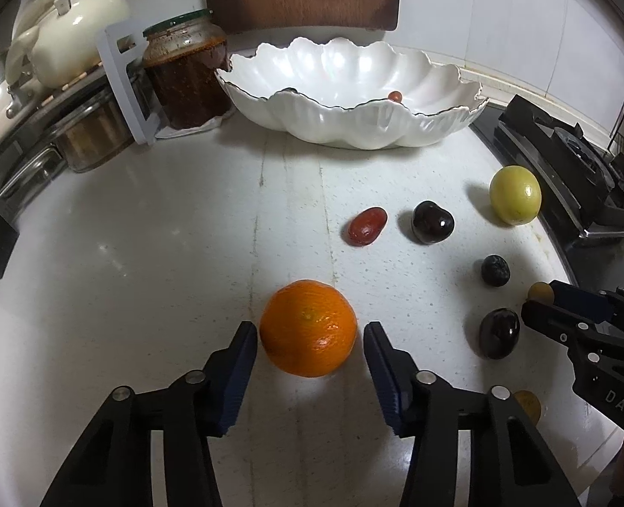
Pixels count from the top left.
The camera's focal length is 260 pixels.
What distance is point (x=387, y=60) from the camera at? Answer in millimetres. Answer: approximately 298 millimetres
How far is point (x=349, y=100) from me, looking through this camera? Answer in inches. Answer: approximately 11.2 inches
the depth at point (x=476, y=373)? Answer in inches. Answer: approximately 4.6 inches
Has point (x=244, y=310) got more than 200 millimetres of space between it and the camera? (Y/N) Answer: N
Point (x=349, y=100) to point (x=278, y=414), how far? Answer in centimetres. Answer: approximately 32.4 centimetres
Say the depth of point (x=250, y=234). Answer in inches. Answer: approximately 6.9 inches
